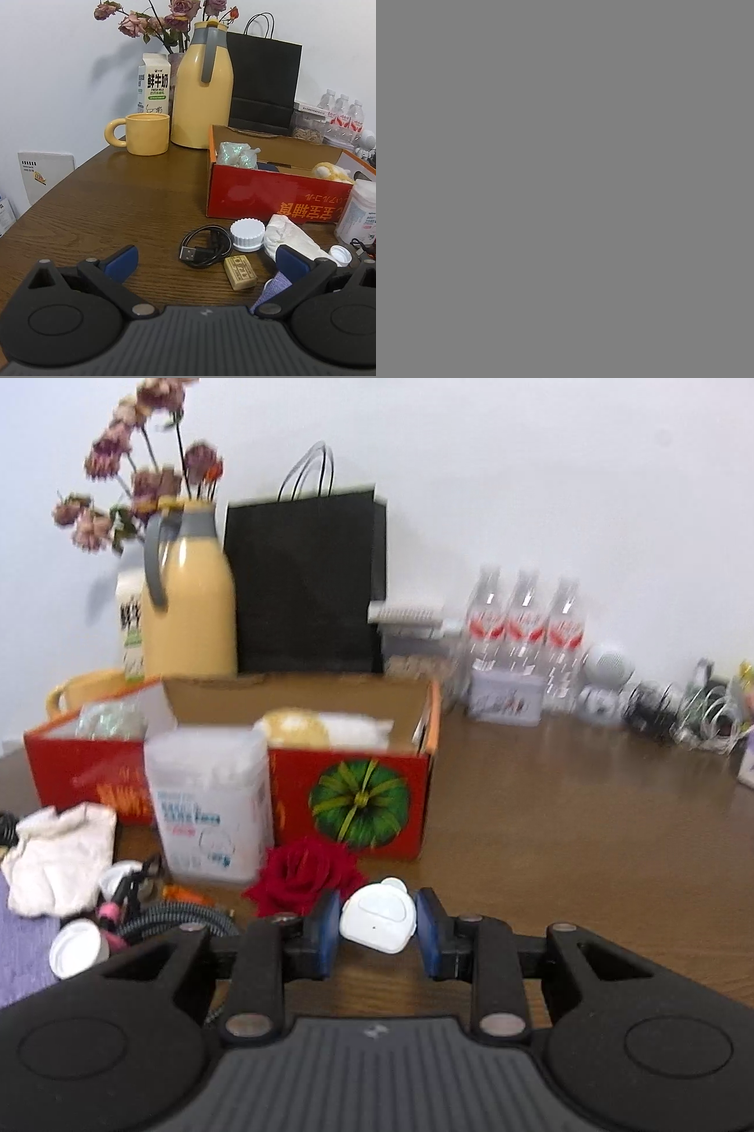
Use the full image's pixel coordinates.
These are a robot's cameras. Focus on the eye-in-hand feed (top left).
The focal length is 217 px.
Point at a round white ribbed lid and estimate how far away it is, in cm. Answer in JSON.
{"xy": [247, 234], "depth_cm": 21.8}
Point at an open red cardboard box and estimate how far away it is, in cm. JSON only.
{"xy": [266, 197], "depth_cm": 24.5}
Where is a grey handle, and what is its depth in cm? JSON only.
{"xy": [210, 58], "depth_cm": 36.9}
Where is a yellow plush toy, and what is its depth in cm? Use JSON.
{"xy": [333, 171], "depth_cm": 31.8}
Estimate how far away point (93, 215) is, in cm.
24.1
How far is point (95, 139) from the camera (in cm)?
76.4
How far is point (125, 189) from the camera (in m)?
0.302
